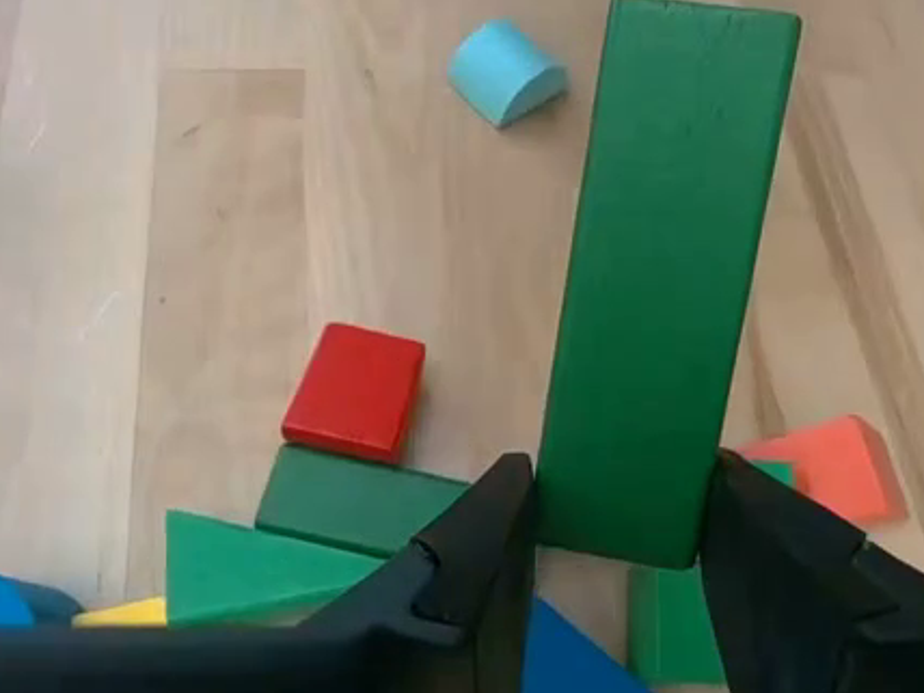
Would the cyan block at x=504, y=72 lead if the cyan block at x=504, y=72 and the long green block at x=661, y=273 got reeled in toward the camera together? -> No.
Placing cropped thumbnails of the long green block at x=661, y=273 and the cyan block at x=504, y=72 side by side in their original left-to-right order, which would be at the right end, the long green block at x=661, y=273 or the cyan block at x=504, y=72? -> The long green block.
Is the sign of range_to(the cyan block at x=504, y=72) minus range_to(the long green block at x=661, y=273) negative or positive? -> Positive.
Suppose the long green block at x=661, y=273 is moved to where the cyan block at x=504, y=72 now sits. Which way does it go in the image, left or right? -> Left.
